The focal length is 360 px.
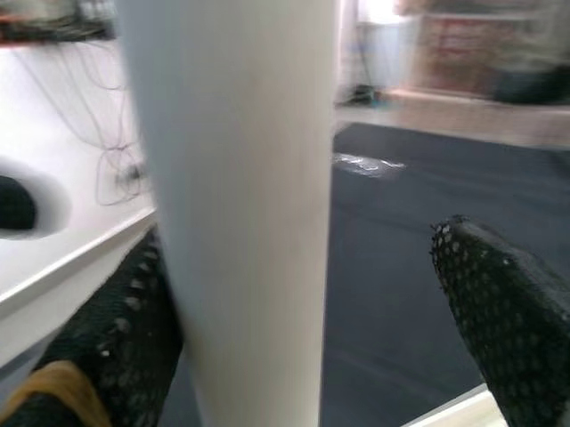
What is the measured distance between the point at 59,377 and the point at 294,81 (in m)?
0.056

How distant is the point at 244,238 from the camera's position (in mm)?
60

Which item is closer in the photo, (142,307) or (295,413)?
(142,307)

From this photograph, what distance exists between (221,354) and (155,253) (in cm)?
2.4

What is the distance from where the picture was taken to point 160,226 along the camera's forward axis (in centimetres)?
6.3

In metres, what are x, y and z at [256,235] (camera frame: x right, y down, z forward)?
(-0.005, 0.004, 0.061)

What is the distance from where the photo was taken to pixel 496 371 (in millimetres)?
69

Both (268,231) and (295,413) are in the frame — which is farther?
(295,413)

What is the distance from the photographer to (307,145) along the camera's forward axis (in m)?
0.060

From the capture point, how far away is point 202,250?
0.200 ft

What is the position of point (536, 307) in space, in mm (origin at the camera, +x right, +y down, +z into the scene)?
(42, 16, 62)

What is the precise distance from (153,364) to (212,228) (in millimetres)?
28

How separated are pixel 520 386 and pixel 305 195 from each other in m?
0.051

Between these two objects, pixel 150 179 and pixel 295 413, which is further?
pixel 295 413

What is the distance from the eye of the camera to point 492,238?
7.8cm

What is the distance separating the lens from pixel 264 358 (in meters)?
0.073

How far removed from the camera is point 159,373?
6.6cm
